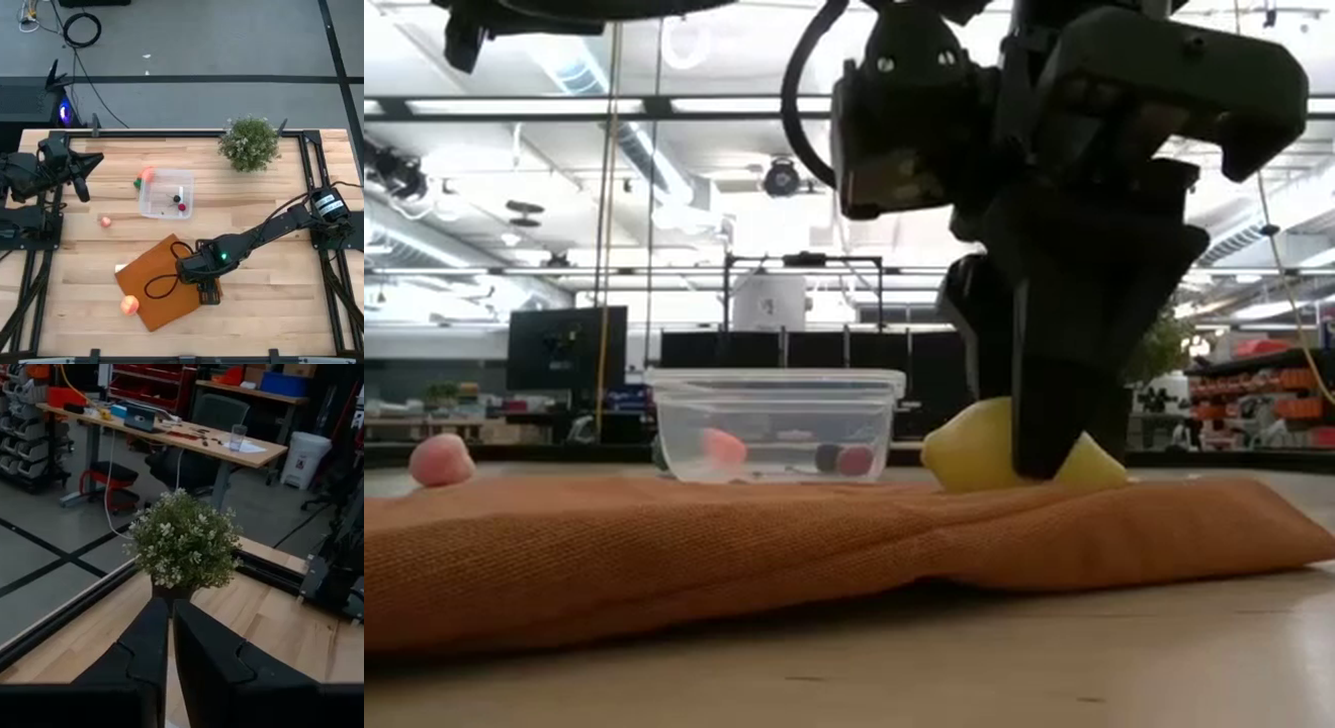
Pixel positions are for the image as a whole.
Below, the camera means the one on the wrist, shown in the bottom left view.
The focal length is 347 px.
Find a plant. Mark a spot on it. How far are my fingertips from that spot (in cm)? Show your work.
Where the fingertips would meet: pixel (170, 619), depth ~ 11.0 cm
Plant: pixel (186, 540), depth ~ 51.9 cm
Forward = object depth - fingertip depth = 51.9 - 11.0 = 40.9 cm
Right of the fingertips ~ 6.1 cm
Down from the fingertips ~ -4.7 cm
Distance = sqrt(forward**2 + right**2 + down**2) = sqrt(40.9**2 + 6.1**2 + (-4.7)**2) = 41.6 cm
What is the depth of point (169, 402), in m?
5.032
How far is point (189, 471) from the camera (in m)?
2.636
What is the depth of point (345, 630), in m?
0.672
